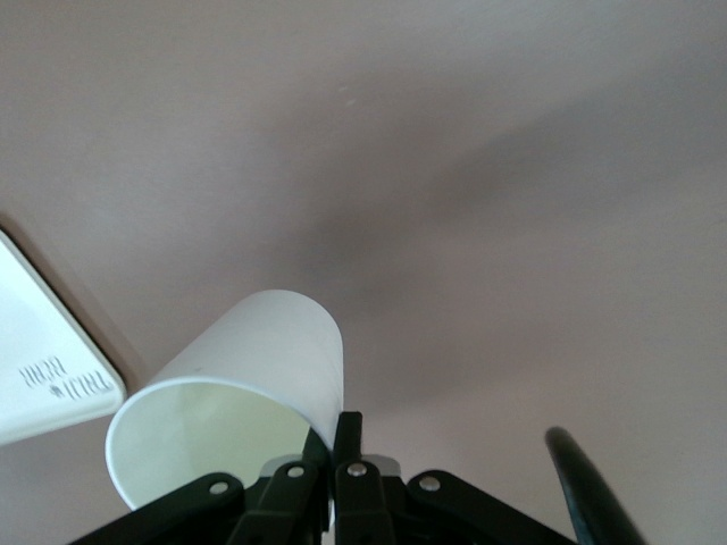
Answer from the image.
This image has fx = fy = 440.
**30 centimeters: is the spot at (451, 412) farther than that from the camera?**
yes

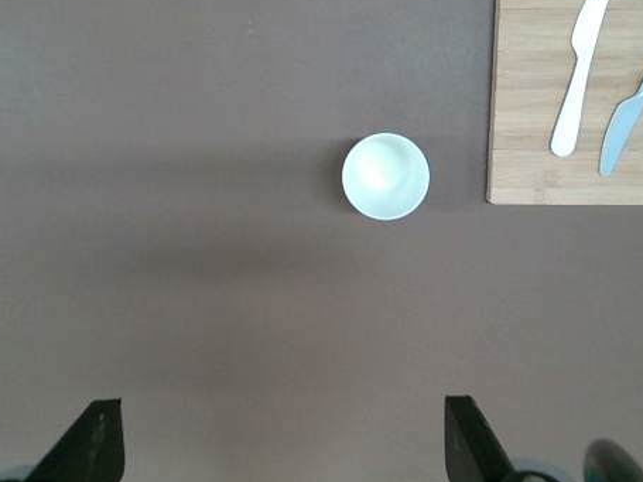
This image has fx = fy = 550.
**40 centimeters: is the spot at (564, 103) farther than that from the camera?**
yes

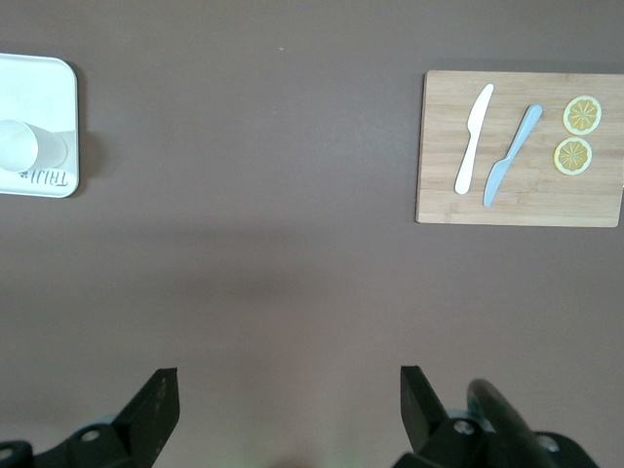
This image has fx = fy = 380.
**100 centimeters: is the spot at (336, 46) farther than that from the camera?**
no

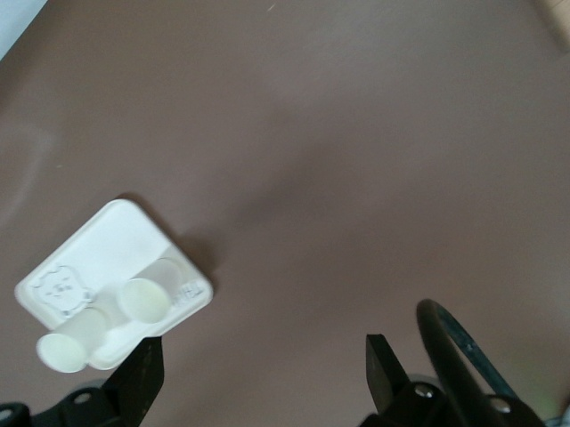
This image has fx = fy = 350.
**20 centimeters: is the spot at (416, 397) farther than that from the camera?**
no

